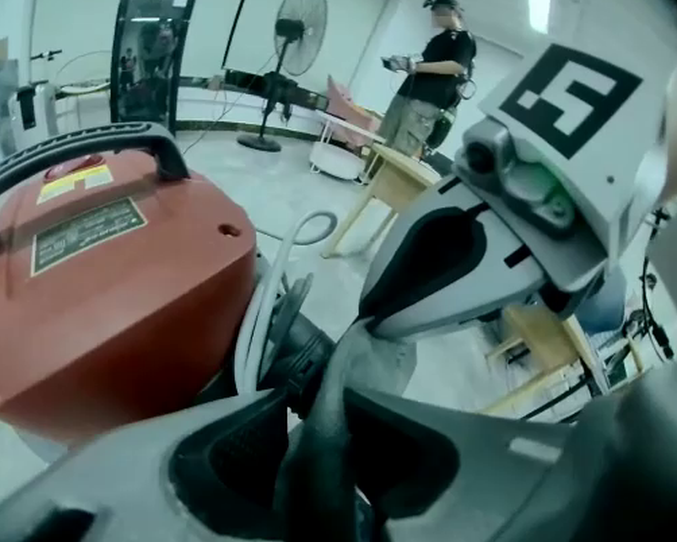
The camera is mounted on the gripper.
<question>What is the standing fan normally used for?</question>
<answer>Moving air to cool people</answer>
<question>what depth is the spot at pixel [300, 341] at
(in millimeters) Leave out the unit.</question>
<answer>113</answer>
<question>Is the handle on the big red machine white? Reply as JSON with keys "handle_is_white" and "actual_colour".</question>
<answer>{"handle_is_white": false, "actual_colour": "black"}</answer>
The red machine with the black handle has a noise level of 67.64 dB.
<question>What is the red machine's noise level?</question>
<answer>67.64 dB</answer>
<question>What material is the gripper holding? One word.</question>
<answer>Fabric</answer>
